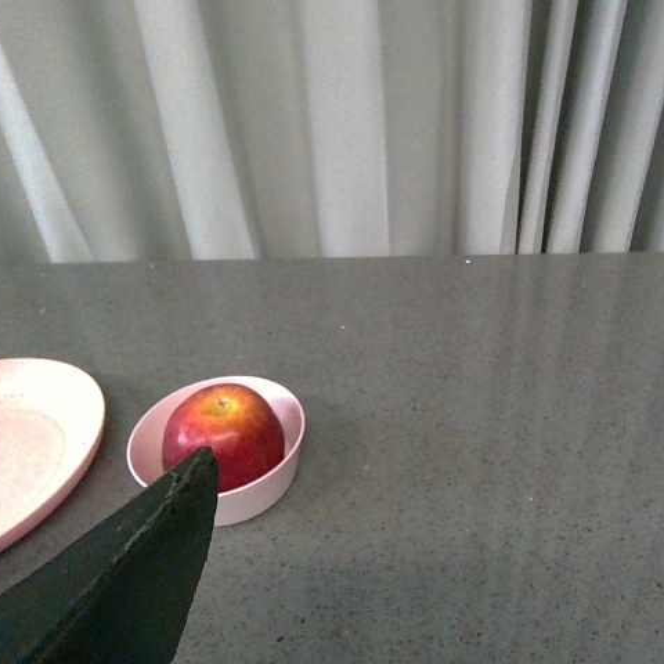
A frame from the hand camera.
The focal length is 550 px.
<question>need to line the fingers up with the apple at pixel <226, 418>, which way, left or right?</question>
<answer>left</answer>
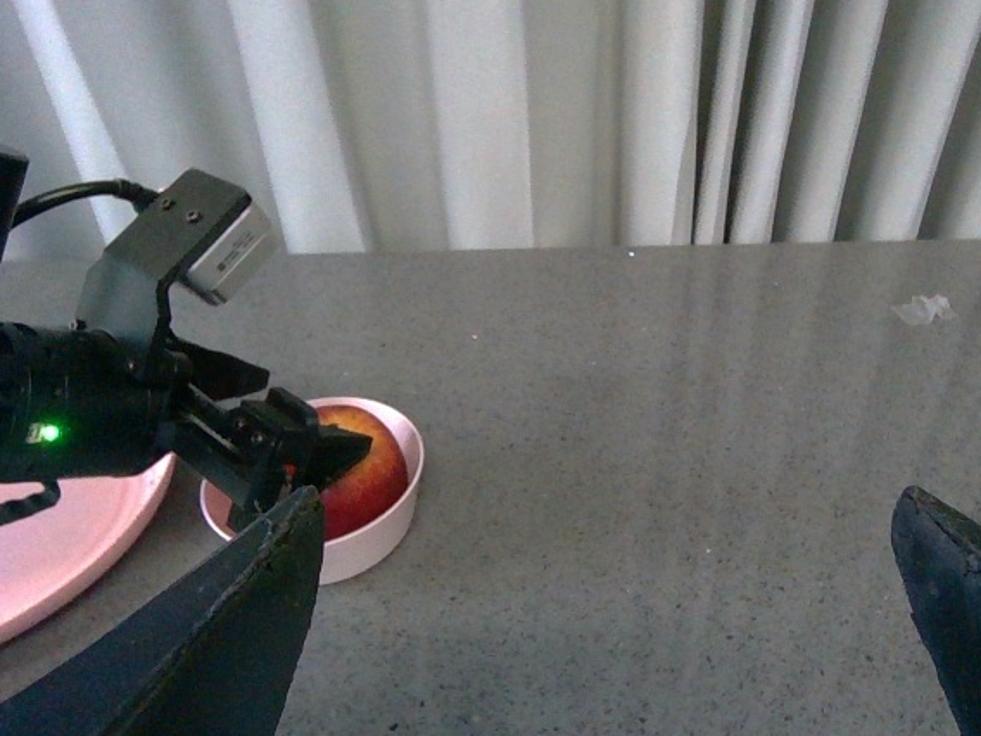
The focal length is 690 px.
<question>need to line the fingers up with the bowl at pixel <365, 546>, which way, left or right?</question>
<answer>left</answer>
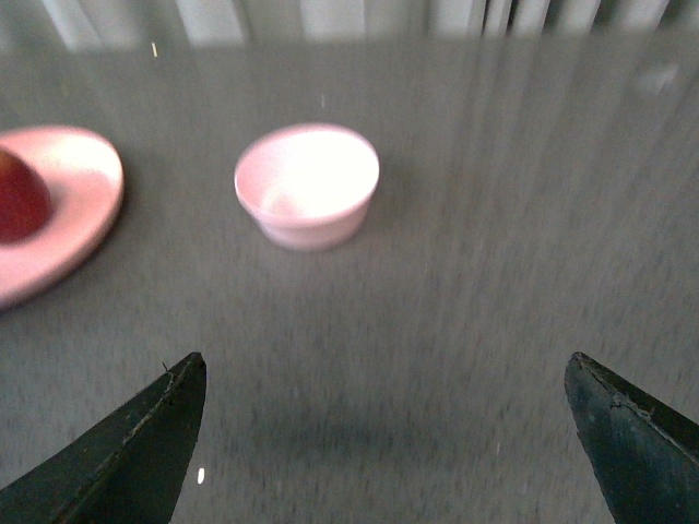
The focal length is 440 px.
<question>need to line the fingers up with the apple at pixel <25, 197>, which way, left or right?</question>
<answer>left</answer>
